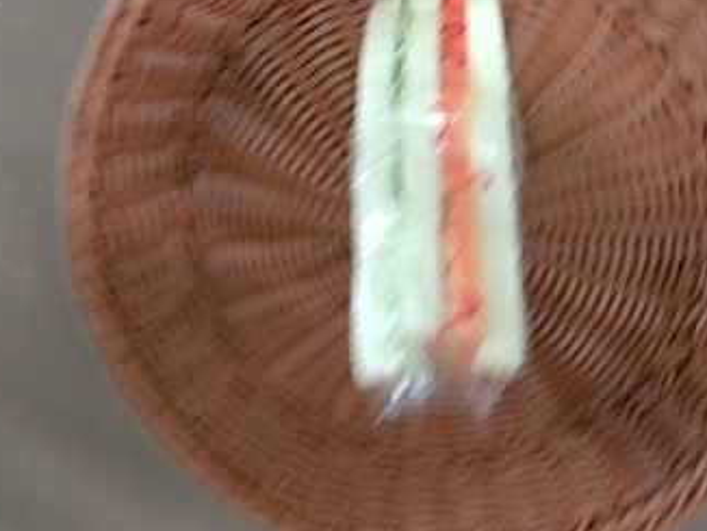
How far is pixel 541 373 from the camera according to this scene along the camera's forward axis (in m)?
0.365

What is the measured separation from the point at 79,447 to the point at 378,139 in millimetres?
266

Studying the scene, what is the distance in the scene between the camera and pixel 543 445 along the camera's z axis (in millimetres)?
369

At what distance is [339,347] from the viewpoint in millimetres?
380

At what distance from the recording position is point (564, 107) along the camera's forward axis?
1.083ft

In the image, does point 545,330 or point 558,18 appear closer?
point 558,18

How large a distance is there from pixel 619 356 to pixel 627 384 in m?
0.013

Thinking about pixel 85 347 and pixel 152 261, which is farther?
pixel 85 347

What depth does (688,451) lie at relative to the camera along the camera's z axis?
1.058 feet

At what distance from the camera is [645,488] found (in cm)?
33.0

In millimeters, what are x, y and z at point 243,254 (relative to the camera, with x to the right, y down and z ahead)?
(-49, -5, 377)

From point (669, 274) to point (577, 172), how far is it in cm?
5.6

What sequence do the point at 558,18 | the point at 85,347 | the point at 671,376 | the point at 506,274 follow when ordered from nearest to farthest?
the point at 506,274, the point at 558,18, the point at 671,376, the point at 85,347

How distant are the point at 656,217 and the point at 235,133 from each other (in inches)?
6.96

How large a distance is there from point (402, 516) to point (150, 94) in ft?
0.687

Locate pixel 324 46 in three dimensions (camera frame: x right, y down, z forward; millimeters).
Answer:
(-12, -88, 344)

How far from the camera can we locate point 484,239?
0.256 metres

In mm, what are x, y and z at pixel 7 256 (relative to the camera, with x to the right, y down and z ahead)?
(-172, -4, 419)

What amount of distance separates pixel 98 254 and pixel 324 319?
0.330 feet

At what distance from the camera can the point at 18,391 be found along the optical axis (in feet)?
1.451

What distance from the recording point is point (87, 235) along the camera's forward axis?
0.344 m

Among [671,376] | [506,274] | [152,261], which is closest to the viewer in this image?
[506,274]

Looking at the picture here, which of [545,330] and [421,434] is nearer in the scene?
[545,330]
